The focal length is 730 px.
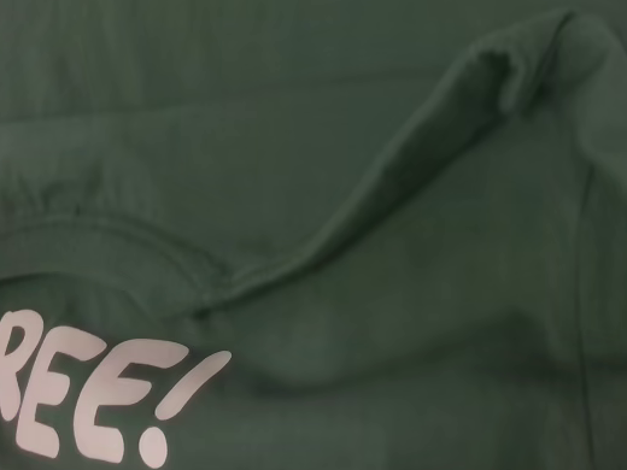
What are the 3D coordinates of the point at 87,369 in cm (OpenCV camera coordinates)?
(-9.4, 5.6, 30.6)

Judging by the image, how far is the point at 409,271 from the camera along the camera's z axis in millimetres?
240

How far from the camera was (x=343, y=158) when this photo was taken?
0.266 meters

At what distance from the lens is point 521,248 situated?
221 millimetres

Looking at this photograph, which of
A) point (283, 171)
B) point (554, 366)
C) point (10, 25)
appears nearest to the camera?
point (554, 366)

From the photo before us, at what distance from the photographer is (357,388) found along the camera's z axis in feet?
0.790

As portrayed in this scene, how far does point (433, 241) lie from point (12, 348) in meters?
0.205

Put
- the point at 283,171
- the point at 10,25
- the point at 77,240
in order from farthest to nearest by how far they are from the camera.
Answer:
1. the point at 10,25
2. the point at 77,240
3. the point at 283,171

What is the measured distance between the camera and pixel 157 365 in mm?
287

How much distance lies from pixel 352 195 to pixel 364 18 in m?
0.079

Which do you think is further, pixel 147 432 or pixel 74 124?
pixel 74 124

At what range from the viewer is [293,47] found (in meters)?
0.291

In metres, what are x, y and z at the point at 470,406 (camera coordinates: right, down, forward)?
(0.047, 0.051, 0.219)

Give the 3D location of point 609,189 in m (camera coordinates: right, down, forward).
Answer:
(0.085, -0.013, 0.212)

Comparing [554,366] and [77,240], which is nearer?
[554,366]

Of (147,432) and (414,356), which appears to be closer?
(414,356)

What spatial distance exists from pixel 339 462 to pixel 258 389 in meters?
0.040

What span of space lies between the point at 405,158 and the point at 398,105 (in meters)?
0.044

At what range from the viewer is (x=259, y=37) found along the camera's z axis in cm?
30.1

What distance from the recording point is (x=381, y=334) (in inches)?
9.45

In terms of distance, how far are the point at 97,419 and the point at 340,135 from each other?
0.490ft

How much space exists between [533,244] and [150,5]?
0.709 feet

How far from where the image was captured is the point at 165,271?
29.7 centimetres
